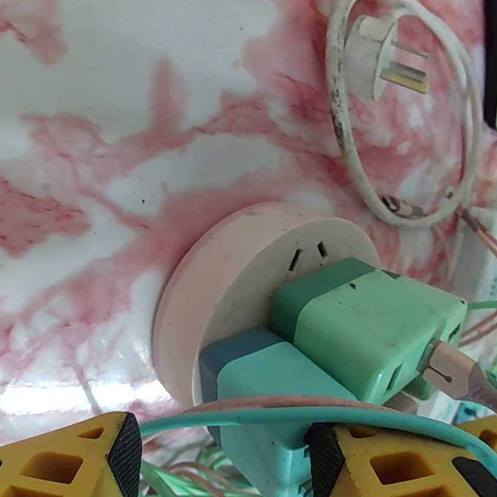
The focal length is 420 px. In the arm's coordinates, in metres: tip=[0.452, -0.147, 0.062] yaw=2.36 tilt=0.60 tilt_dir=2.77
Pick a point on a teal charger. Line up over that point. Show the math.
Teal charger: at (274, 371)
Going straight down, the gripper lands at: (113, 323)
Error right in the image ≈ 0.028 m
Error up in the image ≈ 0.001 m
Image right, in the arm's axes = (cos(yaw), sin(yaw)) = (cos(2.36), sin(2.36)) = (-0.710, 0.704)
Image up, in the arm's axes = (-sin(yaw), cos(yaw)) = (-0.704, -0.710)
Move = error right × image right + error up × image up = 0.028 × (-0.710, 0.704) + 0.001 × (-0.704, -0.710) = (-0.021, 0.019) m
New position = tip + move = (0.452, -0.147) + (-0.021, 0.019) = (0.431, -0.128) m
Length of the move = √((-0.021)² + 0.019²) = 0.028 m
Lined up already (within 0.02 m)? 0.028 ≥ 0.02, so no
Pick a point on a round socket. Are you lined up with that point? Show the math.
Round socket: at (235, 271)
Going straight down, the gripper lands at: (113, 323)
Error right in the image ≈ 0.030 m
Error up in the image ≈ 0.023 m
Image right, in the arm's axes = (cos(yaw), sin(yaw)) = (cos(2.36), sin(2.36)) = (-0.710, 0.704)
Image up, in the arm's axes = (-sin(yaw), cos(yaw)) = (-0.704, -0.710)
Move = error right × image right + error up × image up = 0.030 × (-0.710, 0.704) + 0.023 × (-0.704, -0.710) = (-0.037, 0.005) m
New position = tip + move = (0.452, -0.147) + (-0.037, 0.005) = (0.415, -0.142) m
Length of the move = √((-0.037)² + 0.005²) = 0.037 m
Lined up (within 0.02 m)? 0.037 ≥ 0.02, so no
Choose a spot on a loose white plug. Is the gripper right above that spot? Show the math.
Loose white plug: at (376, 56)
Going straight down, the gripper lands at: (113, 323)
Error right in the image ≈ 0.116 m
Error up in the image ≈ 0.101 m
Image right, in the arm's axes = (cos(yaw), sin(yaw)) = (cos(2.36), sin(2.36)) = (-0.710, 0.704)
Image up, in the arm's axes = (-sin(yaw), cos(yaw)) = (-0.704, -0.710)
Move = error right × image right + error up × image up = 0.116 × (-0.710, 0.704) + 0.101 × (-0.704, -0.710) = (-0.153, 0.010) m
New position = tip + move = (0.452, -0.147) + (-0.153, 0.010) = (0.299, -0.137) m
Length of the move = √((-0.153)² + 0.010²) = 0.153 m
Lined up (within 0.02 m)? 0.153 ≥ 0.02, so no
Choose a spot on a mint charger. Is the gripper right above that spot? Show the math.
Mint charger: at (370, 321)
Going straight down, the gripper lands at: (113, 323)
Error right in the image ≈ 0.055 m
Error up in the image ≈ 0.013 m
Image right, in the arm's axes = (cos(yaw), sin(yaw)) = (cos(2.36), sin(2.36)) = (-0.710, 0.704)
Image up, in the arm's axes = (-sin(yaw), cos(yaw)) = (-0.704, -0.710)
Move = error right × image right + error up × image up = 0.055 × (-0.710, 0.704) + 0.013 × (-0.704, -0.710) = (-0.048, 0.029) m
New position = tip + move = (0.452, -0.147) + (-0.048, 0.029) = (0.404, -0.118) m
Length of the move = √((-0.048)² + 0.029²) = 0.056 m
Lined up (within 0.02 m)? 0.056 ≥ 0.02, so no
